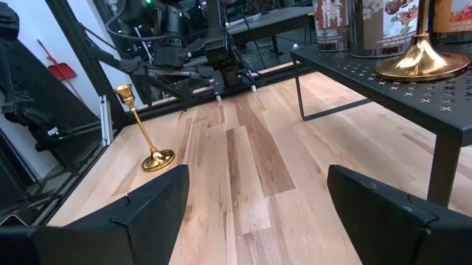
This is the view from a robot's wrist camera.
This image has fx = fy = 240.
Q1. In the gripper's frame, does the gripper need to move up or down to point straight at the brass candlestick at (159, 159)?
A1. In the tool frame, pointing straight at the brass candlestick at (159, 159) requires the gripper to move down.

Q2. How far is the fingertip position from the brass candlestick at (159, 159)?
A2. Straight-line range from the fingertips to the brass candlestick at (159, 159): 39.7 centimeters.

